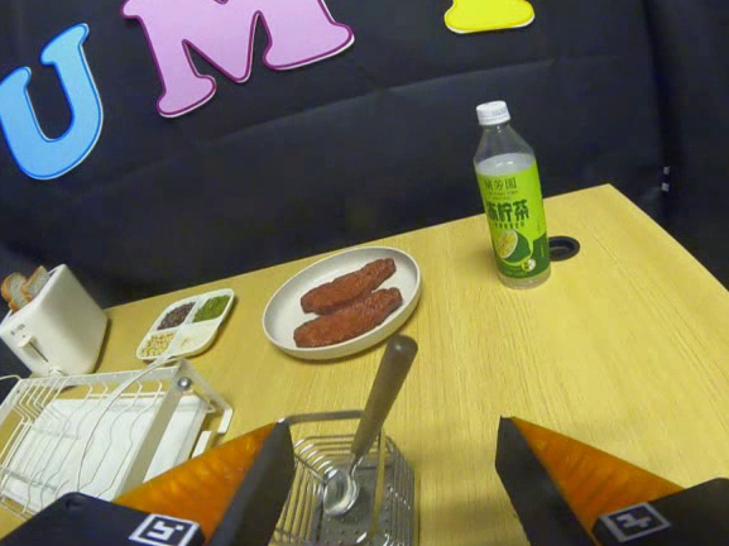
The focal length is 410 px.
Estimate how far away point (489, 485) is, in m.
0.245
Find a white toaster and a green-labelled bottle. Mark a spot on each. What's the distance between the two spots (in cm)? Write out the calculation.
White toaster: at (52, 320), depth ≈ 47.6 cm
Green-labelled bottle: at (512, 197), depth ≈ 36.6 cm
Difference in the image plane ≈ 66.7 cm
Depth difference = 47.6 - 36.6 = 11.0 cm
Distance = sqrt(difference in the image plane^2 + depth difference^2) = sqrt(66.7^2 + 11.0^2) = 67.6 cm
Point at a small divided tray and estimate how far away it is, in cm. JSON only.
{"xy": [186, 322], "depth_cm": 56.1}
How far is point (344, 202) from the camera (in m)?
0.708
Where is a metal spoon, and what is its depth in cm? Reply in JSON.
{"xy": [382, 397], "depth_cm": 17.9}
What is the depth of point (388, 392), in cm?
17.6
